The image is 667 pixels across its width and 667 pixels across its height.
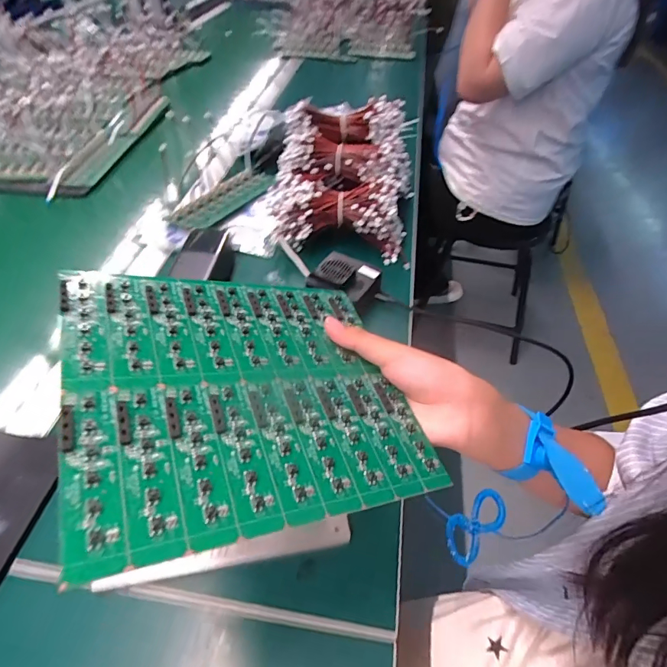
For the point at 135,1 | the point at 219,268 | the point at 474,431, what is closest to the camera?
the point at 474,431

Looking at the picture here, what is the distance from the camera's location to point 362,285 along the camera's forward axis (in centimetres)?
53.5

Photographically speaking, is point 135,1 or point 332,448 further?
point 135,1

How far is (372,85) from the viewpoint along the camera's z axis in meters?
1.193

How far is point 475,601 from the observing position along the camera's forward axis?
48.3cm

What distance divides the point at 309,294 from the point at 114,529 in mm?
204

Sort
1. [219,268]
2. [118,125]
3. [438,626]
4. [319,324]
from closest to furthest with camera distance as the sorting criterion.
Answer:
[319,324] < [438,626] < [219,268] < [118,125]

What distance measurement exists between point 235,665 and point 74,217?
664 millimetres

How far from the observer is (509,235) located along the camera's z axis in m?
1.068

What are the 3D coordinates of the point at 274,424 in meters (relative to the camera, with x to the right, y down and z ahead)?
(-0.032, 0.050, 0.238)

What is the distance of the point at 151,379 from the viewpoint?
225 millimetres

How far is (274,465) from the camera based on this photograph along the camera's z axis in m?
0.221

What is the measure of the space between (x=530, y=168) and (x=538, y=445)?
0.828 meters

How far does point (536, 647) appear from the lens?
16.32 inches

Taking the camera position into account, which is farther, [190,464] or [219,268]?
[219,268]

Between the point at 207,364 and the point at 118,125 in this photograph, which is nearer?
the point at 207,364

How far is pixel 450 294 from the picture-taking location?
131.6 centimetres

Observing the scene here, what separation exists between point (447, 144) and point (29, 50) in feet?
3.324

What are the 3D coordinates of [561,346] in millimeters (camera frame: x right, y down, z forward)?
(908, 50, 1731)

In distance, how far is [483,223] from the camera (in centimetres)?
104.3

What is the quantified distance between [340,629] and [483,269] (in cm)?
135.1

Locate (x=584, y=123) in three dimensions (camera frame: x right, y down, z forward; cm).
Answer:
(53.5, -44.8, 92.6)
